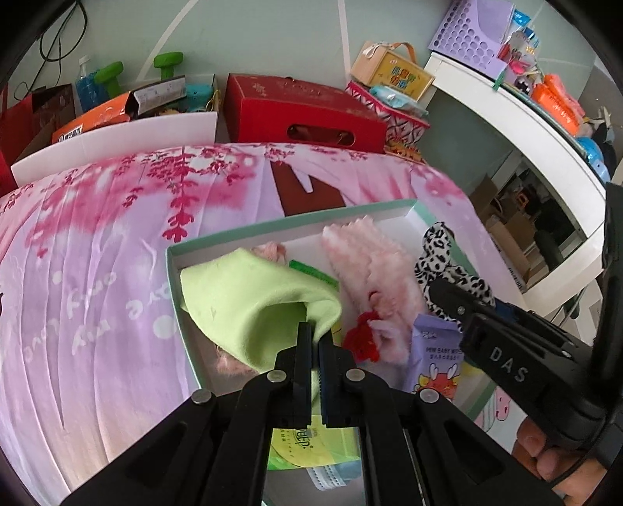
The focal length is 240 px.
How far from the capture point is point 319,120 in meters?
0.395

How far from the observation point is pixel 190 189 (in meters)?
0.225

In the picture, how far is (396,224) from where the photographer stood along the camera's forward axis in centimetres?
28.3

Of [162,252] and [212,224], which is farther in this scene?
[212,224]

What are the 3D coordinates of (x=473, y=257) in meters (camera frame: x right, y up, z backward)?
(0.248, 0.016, -0.303)

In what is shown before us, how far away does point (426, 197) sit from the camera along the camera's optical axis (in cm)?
35.6

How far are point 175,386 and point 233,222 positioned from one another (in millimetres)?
154

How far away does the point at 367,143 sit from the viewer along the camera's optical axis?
1.548ft

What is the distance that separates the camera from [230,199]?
234 mm

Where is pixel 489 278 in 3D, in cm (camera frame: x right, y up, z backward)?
(27.4, -1.6, -29.2)

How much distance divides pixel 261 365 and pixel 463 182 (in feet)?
5.324

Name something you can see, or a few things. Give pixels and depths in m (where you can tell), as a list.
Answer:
- mint-rimmed white tray [272,228]: 0.199 m
- pink bedspread [97,273]
- light green cloth [249,300]: 0.097 m

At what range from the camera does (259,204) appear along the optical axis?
0.241m

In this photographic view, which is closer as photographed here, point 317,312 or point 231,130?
point 317,312

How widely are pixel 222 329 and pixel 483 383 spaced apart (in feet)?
0.861

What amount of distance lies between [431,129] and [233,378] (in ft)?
3.641

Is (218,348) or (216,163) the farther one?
(216,163)

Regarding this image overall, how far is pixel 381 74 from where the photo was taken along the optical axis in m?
0.464
